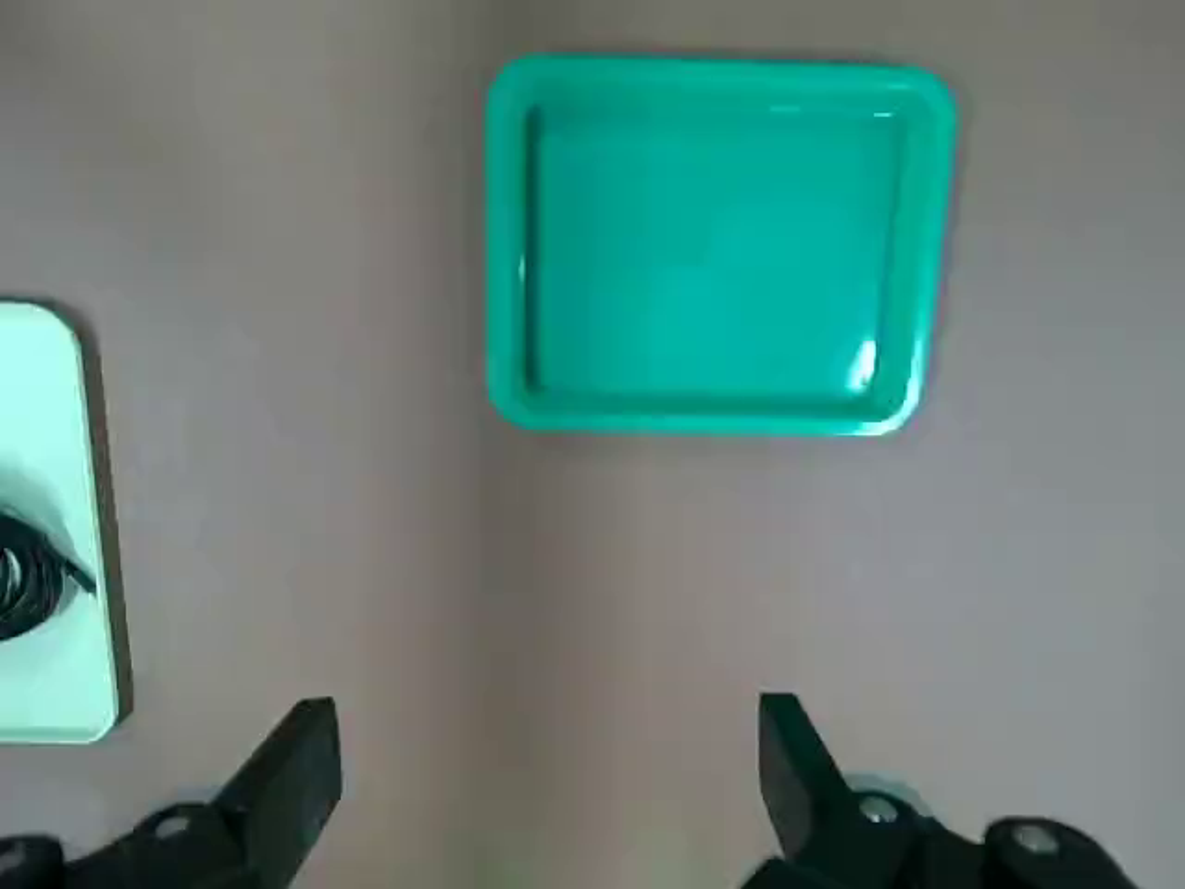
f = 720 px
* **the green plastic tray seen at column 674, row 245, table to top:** 2.8 cm
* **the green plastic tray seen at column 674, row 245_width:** 33.9 cm
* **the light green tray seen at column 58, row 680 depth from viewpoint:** 62.2 cm
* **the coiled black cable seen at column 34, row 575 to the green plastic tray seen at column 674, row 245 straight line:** 57.2 cm
